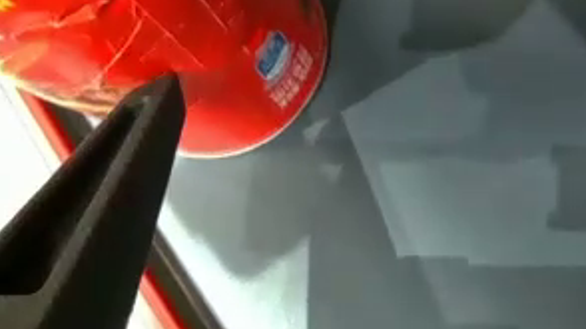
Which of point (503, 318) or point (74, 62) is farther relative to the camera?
point (503, 318)

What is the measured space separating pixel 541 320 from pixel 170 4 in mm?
129

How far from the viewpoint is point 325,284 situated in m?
0.19

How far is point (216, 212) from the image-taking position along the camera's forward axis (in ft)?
0.66

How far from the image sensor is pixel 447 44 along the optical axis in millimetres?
195

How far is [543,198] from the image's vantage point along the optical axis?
18.0 centimetres

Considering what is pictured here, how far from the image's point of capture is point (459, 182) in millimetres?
187

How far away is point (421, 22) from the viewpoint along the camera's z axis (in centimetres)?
19.8

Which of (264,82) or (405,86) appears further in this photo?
(405,86)

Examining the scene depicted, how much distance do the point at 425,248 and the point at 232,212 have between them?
0.191 feet

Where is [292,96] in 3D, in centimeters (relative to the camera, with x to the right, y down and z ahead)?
(0.0, -1.8, 17.8)

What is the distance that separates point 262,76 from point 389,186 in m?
0.06

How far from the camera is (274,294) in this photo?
19.4 centimetres

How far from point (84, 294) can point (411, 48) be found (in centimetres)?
13.8

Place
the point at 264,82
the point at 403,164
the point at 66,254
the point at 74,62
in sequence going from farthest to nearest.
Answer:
the point at 403,164 → the point at 264,82 → the point at 74,62 → the point at 66,254

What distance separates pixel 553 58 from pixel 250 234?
0.344ft

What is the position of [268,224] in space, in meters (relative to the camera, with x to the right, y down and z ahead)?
(-0.006, 0.017, 0.198)

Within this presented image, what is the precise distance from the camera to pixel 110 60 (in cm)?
11.5

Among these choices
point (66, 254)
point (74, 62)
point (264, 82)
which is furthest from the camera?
point (264, 82)

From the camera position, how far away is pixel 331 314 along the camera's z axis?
0.19m

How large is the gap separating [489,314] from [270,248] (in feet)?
0.21

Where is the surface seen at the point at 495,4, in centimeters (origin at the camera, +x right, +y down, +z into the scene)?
(6.3, -5.0, 19.4)

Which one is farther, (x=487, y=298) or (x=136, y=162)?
(x=487, y=298)
